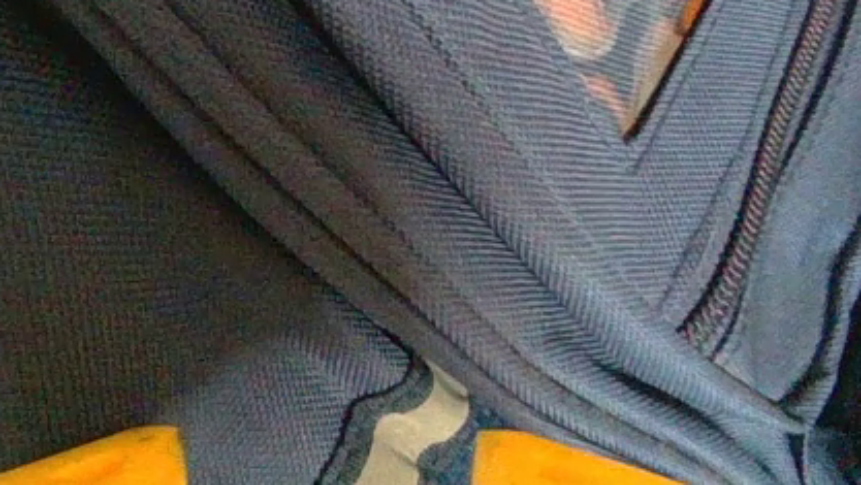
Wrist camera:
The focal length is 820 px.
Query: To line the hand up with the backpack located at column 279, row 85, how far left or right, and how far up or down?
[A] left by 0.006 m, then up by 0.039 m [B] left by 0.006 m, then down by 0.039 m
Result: A
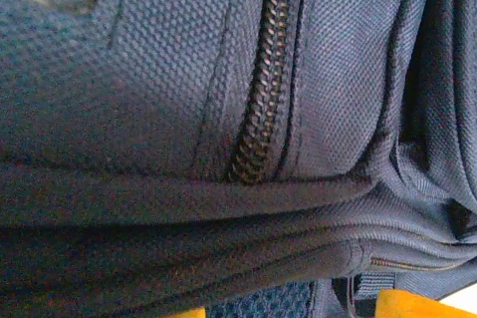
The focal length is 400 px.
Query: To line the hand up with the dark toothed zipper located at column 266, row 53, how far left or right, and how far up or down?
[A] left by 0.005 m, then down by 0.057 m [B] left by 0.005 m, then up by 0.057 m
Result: B
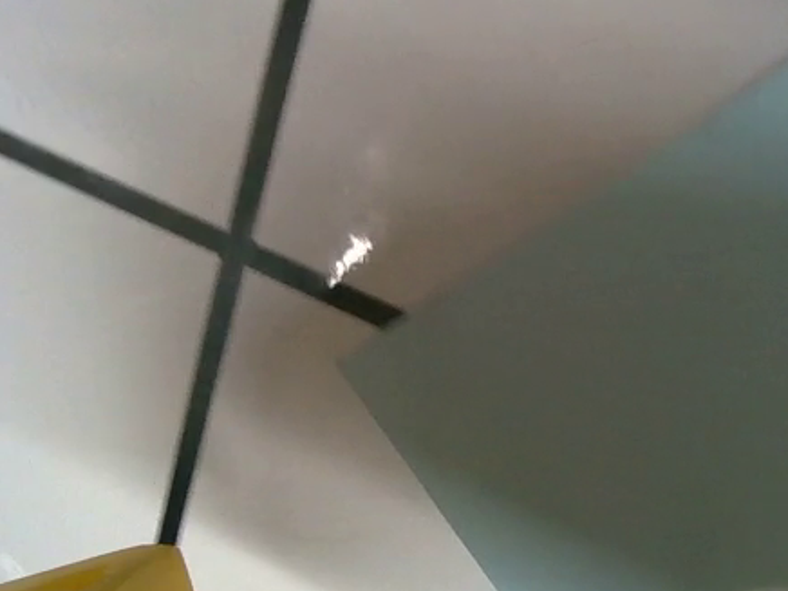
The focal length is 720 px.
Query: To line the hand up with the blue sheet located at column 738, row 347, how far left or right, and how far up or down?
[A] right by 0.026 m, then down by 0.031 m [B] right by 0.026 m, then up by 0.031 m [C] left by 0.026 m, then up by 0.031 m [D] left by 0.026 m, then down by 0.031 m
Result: B
